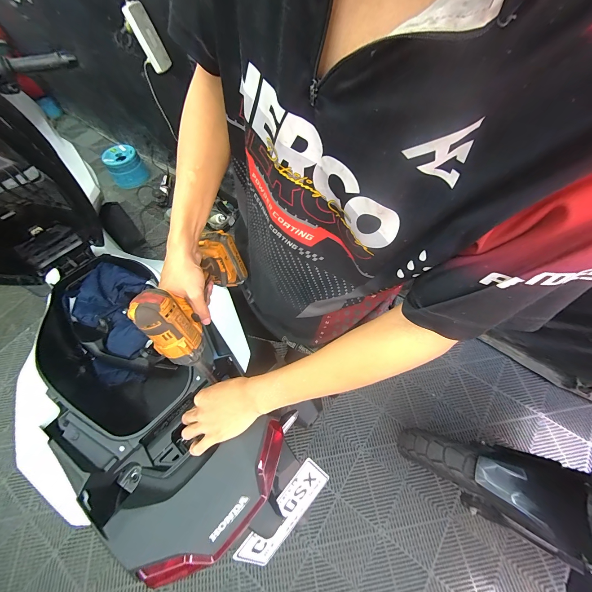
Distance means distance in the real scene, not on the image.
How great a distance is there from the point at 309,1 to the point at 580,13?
0.144m

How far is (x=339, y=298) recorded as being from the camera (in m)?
0.383

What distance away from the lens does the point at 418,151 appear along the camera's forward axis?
0.184 metres

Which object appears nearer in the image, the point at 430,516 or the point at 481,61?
the point at 481,61

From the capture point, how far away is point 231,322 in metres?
0.876

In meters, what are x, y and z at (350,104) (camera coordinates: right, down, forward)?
(0.039, -0.138, 0.192)

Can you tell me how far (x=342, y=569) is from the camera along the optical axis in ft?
3.246

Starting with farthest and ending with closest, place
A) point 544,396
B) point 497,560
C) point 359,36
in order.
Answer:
point 544,396, point 497,560, point 359,36

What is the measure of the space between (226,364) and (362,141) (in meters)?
0.447

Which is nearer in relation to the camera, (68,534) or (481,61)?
(481,61)

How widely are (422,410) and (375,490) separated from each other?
40.4 cm

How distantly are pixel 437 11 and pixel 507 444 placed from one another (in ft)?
5.090

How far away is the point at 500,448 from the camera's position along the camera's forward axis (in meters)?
0.888

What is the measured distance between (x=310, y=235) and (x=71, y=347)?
33.43 inches

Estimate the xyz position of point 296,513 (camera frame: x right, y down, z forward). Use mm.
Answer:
(2, 525, 645)

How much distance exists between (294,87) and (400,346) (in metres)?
0.260

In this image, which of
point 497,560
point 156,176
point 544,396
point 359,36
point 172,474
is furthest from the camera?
point 156,176

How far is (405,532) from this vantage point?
40.78 inches

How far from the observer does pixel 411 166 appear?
0.194m

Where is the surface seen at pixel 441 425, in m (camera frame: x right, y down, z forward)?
(0.659, 0.586, 1.212)

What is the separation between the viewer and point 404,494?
1.096 meters

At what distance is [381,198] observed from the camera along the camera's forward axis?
0.227 meters
